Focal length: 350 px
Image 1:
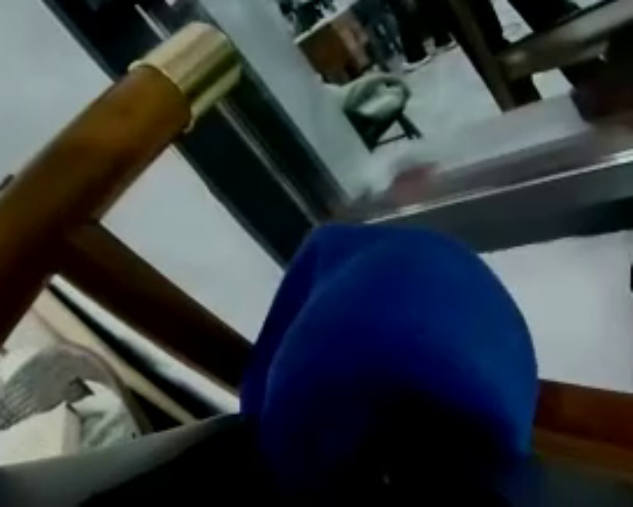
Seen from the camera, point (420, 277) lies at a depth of 3 in.
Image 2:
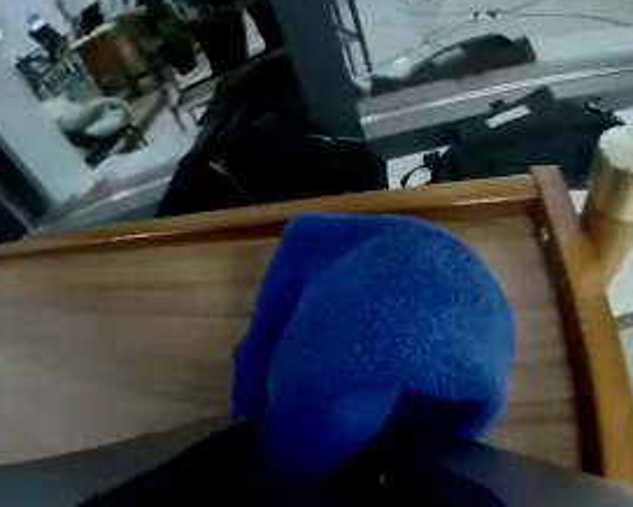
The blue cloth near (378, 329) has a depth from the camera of 3 in.
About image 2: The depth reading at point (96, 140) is 49 in.
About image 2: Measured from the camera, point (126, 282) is 8 in away.
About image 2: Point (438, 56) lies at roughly 29 in from the camera.
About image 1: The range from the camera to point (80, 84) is 16 in.
